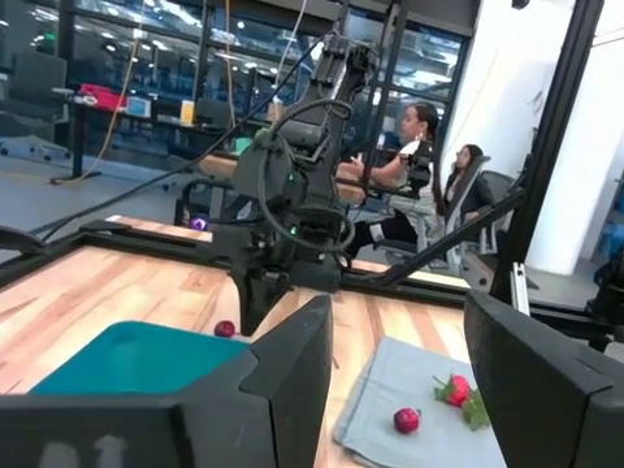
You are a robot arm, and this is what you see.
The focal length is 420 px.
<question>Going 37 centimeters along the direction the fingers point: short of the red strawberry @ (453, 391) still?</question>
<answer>Nope</answer>
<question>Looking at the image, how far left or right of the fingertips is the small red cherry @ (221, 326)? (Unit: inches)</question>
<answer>Left 6.9 inches</answer>
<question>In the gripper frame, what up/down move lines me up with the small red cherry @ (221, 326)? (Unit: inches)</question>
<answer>Down 8.6 inches</answer>
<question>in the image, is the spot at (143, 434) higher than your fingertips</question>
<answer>Nope</answer>
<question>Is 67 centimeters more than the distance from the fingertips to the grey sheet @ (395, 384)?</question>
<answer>Yep</answer>
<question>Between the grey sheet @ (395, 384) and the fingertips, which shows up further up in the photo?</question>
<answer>The fingertips</answer>
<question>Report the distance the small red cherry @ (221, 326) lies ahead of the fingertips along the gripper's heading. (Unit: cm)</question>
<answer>34.3 centimeters</answer>
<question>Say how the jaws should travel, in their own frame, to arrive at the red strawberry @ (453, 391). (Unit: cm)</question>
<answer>Right 9.6 centimeters, then down 26.9 centimeters, then forward 28.9 centimeters</answer>
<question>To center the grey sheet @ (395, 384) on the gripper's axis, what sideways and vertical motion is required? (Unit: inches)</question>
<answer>Right 1.3 inches, then down 10.7 inches</answer>
